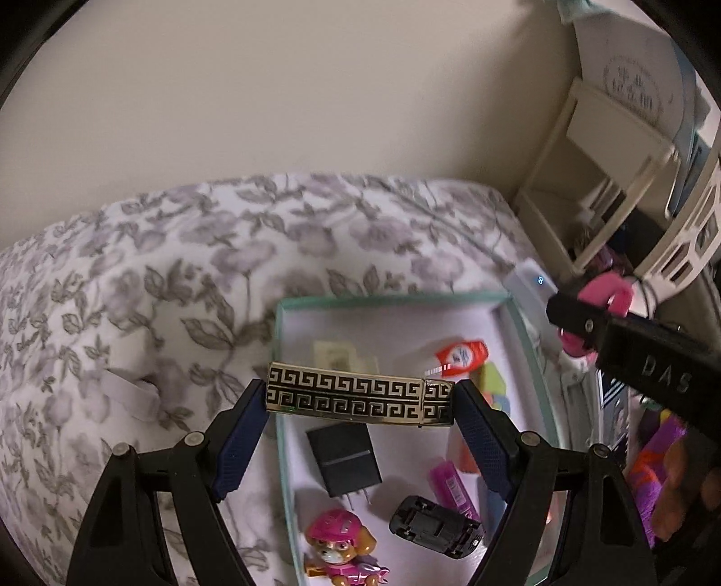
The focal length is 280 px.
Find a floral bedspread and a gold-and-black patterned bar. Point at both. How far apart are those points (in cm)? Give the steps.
Floral bedspread: pixel (135, 280), depth ≈ 23.8 cm
Gold-and-black patterned bar: pixel (361, 396), depth ≈ 10.9 cm
Gap in the image plane ≈ 26.3 cm
Depth gap = 23.8 - 10.9 = 12.9 cm
Total distance = √(gap in the image plane² + depth gap²) = √(26.3² + 12.9²) = 29.3 cm
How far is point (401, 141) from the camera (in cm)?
35.8
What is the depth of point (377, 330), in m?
0.25
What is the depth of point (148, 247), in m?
0.26
